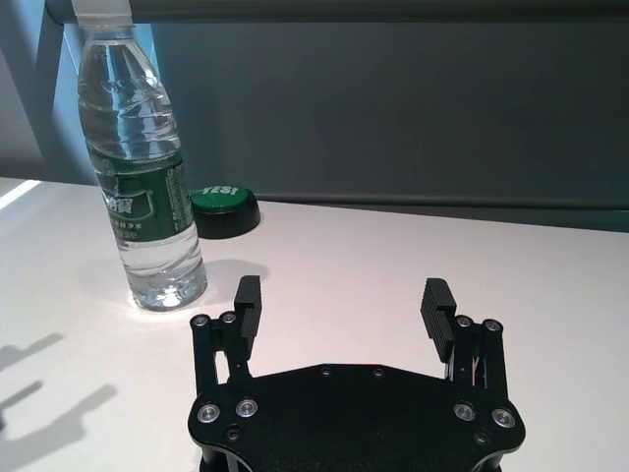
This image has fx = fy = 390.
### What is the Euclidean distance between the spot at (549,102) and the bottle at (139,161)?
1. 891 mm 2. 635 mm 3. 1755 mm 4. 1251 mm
1. 891 mm

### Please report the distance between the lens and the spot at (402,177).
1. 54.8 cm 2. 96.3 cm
2. 96.3 cm

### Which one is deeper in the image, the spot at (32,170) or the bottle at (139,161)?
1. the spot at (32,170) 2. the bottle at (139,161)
1. the spot at (32,170)

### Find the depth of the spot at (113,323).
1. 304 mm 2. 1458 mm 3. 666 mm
1. 304 mm

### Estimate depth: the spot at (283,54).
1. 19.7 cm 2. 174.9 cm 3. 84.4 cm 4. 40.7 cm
3. 84.4 cm

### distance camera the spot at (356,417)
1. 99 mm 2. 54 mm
1. 99 mm

